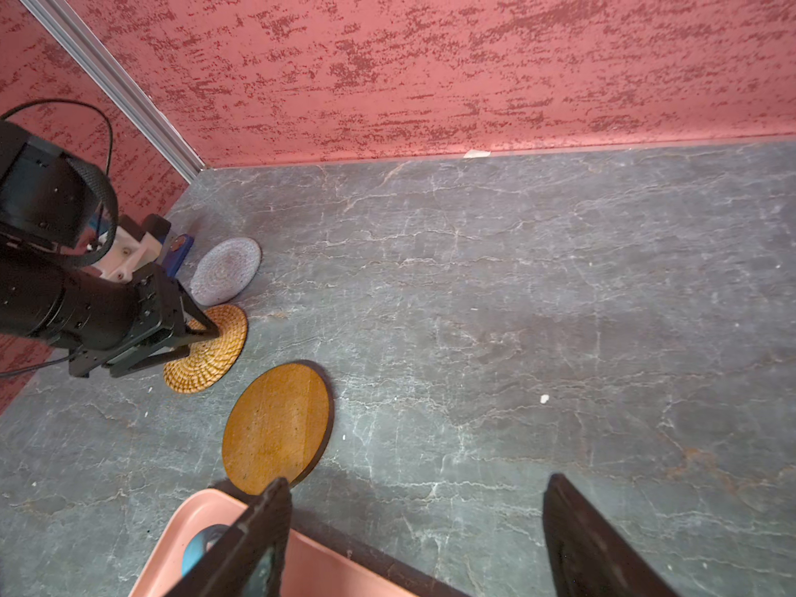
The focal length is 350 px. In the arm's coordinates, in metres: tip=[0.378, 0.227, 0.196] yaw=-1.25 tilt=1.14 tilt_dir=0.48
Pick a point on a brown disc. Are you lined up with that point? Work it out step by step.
Brown disc: at (279, 426)
Where the gripper would land if lowered straight down: (493, 546)
Gap right in the image ~ -0.178 m
Gap up in the image ~ 0.089 m
Image right, in the arm's axes = (cos(yaw), sin(yaw)) = (cos(-1.25), sin(-1.25)) = (0.315, -0.949)
Image up, in the arm's axes = (-sin(yaw), cos(yaw)) = (0.949, 0.315)
Move = gap right * image right + gap up * image up = -0.178 * (0.315, -0.949) + 0.089 * (0.949, 0.315) = (0.028, 0.197) m
Goal = tip + move = (0.378, 0.227) + (0.028, 0.197) = (0.406, 0.424) m
Distance to move = sqrt(0.028**2 + 0.197**2) = 0.199 m
Lined up (within 0.02 m)? 0.199 >= 0.02, so no
